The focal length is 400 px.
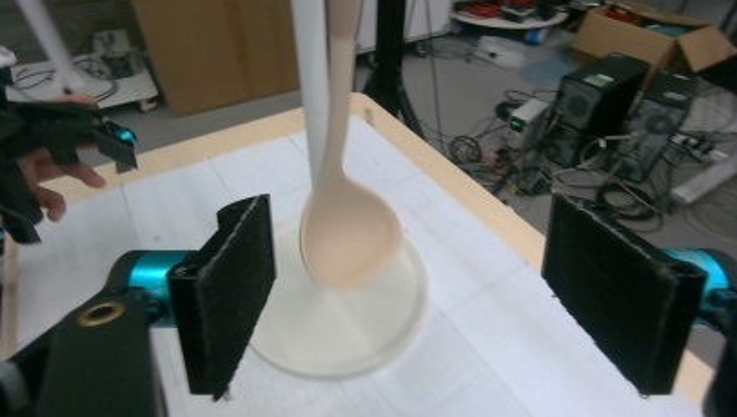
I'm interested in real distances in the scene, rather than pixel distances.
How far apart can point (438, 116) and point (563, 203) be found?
1988mm

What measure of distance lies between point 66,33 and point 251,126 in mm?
2036

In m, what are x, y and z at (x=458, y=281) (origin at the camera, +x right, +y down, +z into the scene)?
(0.101, 0.082, 0.442)

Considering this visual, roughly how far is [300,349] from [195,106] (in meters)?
1.761

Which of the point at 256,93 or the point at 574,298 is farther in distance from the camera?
the point at 256,93

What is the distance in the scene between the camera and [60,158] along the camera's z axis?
33.8 centimetres

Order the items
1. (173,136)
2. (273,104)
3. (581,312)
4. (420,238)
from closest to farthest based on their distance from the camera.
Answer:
(581,312) → (420,238) → (173,136) → (273,104)

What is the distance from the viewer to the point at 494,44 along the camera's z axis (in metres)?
2.642

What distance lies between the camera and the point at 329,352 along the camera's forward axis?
0.368 meters

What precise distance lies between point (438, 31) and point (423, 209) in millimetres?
2455

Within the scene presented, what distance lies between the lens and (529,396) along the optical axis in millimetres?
352

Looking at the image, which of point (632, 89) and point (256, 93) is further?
point (256, 93)

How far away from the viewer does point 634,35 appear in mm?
2126

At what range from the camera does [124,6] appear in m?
2.073

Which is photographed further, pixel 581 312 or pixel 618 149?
pixel 618 149

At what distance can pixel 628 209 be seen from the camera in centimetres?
150.5

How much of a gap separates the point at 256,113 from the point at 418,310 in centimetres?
165.9

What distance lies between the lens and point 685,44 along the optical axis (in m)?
1.961

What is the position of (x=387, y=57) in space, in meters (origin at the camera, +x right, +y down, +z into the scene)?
(0.071, -0.564, 1.457)

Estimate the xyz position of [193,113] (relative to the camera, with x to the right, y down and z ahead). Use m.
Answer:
(-0.830, -0.452, 1.855)

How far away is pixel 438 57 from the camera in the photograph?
2.537 meters

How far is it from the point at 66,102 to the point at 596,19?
2743 mm

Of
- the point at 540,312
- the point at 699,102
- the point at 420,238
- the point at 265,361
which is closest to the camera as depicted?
the point at 265,361
